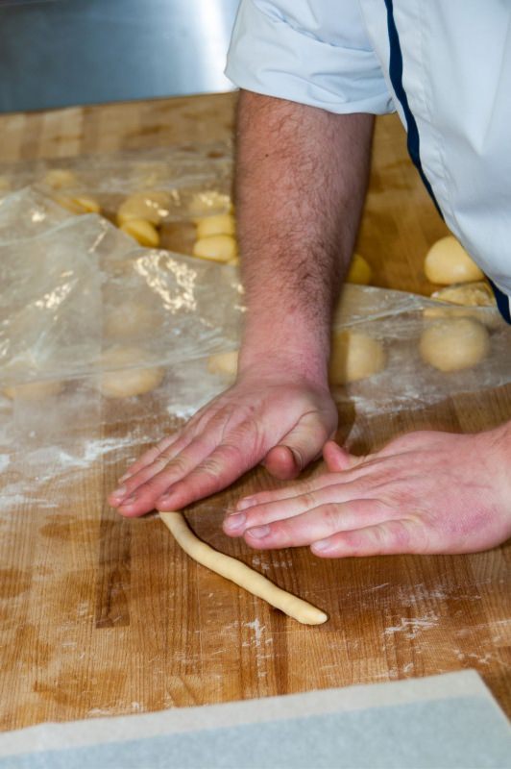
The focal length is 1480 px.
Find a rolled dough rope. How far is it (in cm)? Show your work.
Pixel: (240, 572)
Edges: (159, 516), (319, 624)
Size in the image = √((319 − 159)² + (624 − 516)²) = 193 px
True size ≈ 12.7 cm
Distance from the camera = focal length × true size ÷ size in the image = 1480 × 12.7 ÷ 193 = 97.4 cm
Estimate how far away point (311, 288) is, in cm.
114.6
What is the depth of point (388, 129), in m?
1.522
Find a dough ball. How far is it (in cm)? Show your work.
Pixel: (454, 344)
Edges: (420, 349), (489, 338)
Size in the image = √((489 − 420)² + (349 − 338)²) = 70 px
True size ≈ 5.6 cm
Distance from the camera = focal length × true size ÷ size in the image = 1480 × 5.6 ÷ 70 = 118.4 cm
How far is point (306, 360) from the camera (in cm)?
110.4
